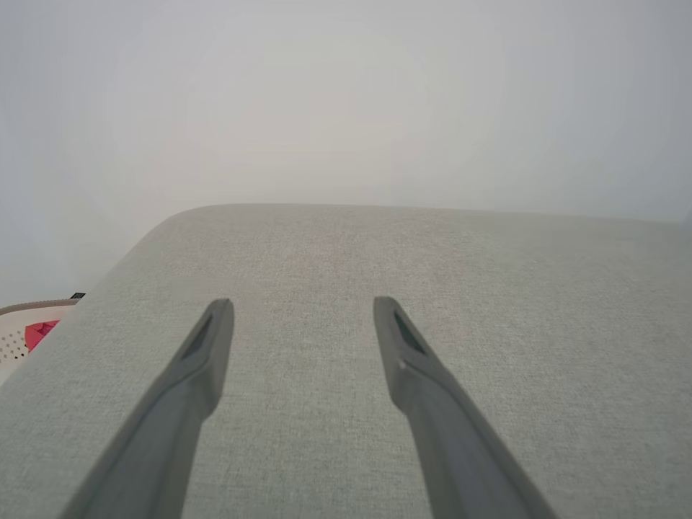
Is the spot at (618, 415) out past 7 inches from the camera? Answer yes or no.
Yes.
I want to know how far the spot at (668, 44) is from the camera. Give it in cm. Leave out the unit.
56.8
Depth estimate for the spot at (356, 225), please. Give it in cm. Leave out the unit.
41.7
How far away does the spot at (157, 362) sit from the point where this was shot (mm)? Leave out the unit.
253
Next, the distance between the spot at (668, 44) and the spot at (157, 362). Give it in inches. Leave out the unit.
32.7
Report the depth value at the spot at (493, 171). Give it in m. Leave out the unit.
0.692
